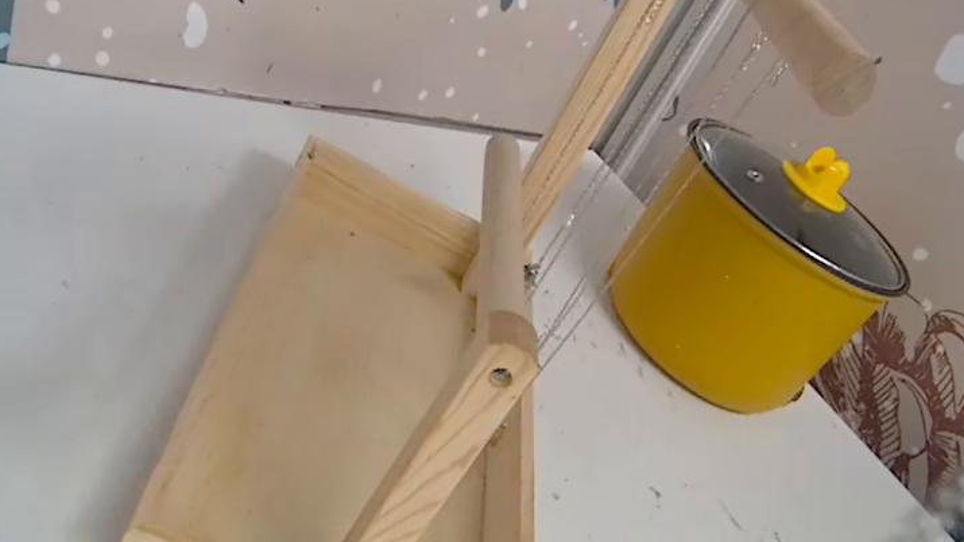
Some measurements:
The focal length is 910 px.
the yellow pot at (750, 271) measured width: 17 centimeters
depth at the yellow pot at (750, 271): 56 centimeters
